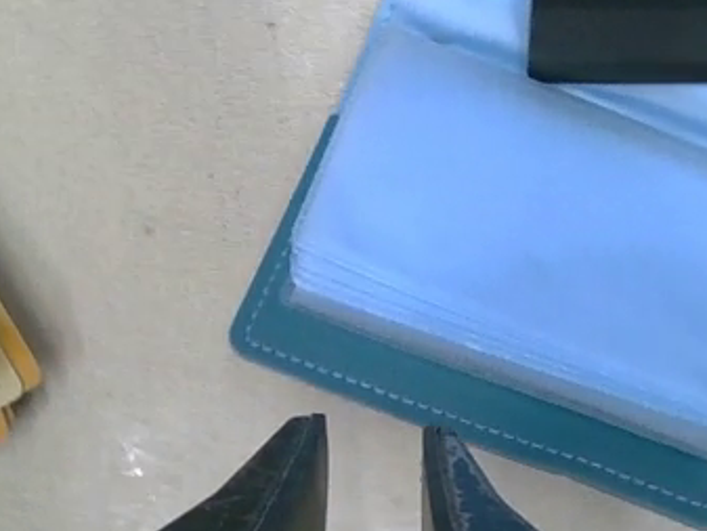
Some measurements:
(1) Nearer to camera: the spot at pixel column 370, row 429, or the spot at pixel column 429, row 357? Use a full sentence.
Solution: Looking at the spot at pixel column 370, row 429 and the spot at pixel column 429, row 357, the camera sits closer to the spot at pixel column 429, row 357.
(2) Between the spot at pixel column 49, row 171 and the spot at pixel column 609, row 137, what's closest to the camera? Use a full sentence.
Solution: Looking at the spot at pixel column 49, row 171 and the spot at pixel column 609, row 137, the camera sits closer to the spot at pixel column 609, row 137.
(3) Find the depth of the spot at pixel column 536, row 116. Use a full sentence.
Solution: The spot at pixel column 536, row 116 lies at roughly 0.192m from the camera.
(4) Depth reading at the spot at pixel column 345, row 208? Use a full sentence.
Solution: Measured from the camera, the spot at pixel column 345, row 208 is 0.187m away.
(5) how far the spot at pixel column 49, row 171 from the spot at pixel column 370, row 429
Use a full sentence.
Solution: The actual distance between the spot at pixel column 49, row 171 and the spot at pixel column 370, row 429 is close to 0.098m.
